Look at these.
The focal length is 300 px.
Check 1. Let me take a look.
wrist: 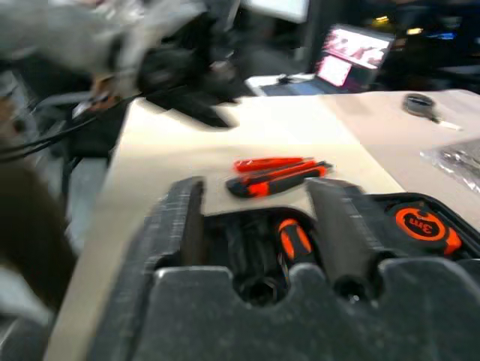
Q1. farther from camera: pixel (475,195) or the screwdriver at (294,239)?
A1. Pixel (475,195)

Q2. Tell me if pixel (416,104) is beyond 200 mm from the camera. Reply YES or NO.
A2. YES

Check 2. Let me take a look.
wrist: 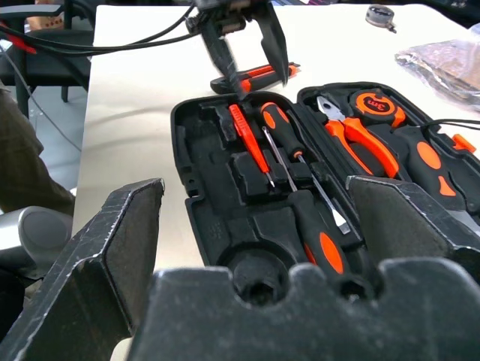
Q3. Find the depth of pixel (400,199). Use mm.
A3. 72 mm

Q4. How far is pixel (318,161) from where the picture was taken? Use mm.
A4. 282 mm

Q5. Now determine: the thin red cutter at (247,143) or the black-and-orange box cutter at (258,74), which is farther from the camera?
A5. The black-and-orange box cutter

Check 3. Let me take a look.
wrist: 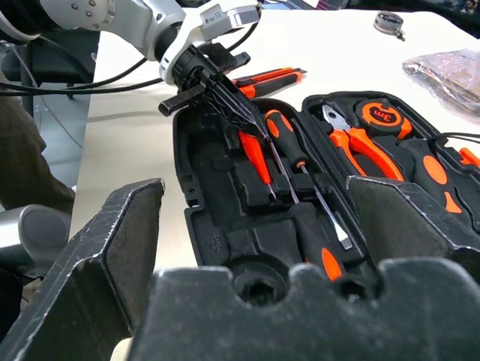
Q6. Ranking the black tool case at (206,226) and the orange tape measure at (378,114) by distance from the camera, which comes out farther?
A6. The orange tape measure

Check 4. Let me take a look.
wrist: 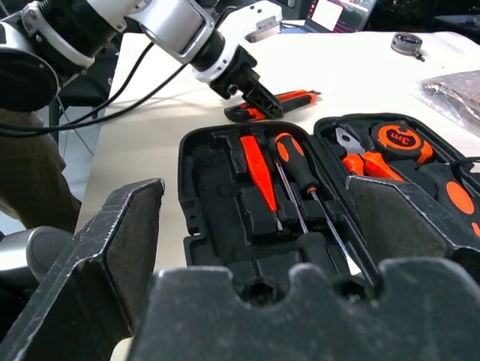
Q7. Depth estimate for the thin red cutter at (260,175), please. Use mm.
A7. 281 mm

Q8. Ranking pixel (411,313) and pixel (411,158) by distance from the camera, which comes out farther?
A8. Pixel (411,158)

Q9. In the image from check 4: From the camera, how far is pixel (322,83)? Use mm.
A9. 466 mm

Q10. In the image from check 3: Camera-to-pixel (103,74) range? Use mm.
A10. 388 mm

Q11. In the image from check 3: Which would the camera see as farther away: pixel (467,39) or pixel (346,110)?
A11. Pixel (467,39)

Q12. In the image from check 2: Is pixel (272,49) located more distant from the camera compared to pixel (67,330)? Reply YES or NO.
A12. YES

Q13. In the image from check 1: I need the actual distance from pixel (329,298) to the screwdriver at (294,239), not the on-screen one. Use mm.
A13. 221 mm

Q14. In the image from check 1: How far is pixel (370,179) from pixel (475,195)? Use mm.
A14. 121 mm

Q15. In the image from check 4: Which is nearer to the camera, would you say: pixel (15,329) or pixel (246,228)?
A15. Pixel (15,329)

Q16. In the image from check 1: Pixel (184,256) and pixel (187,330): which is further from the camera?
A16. Pixel (184,256)

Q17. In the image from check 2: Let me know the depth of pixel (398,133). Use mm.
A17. 319 mm

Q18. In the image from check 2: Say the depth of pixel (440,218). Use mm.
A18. 63 mm

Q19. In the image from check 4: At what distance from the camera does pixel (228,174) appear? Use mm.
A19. 296 mm

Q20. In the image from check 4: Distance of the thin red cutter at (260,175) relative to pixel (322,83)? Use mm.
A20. 262 mm

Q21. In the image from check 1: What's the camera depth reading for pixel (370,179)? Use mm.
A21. 389 mm

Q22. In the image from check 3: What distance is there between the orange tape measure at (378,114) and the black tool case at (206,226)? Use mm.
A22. 254 mm

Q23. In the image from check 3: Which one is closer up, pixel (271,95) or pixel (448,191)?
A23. Pixel (448,191)

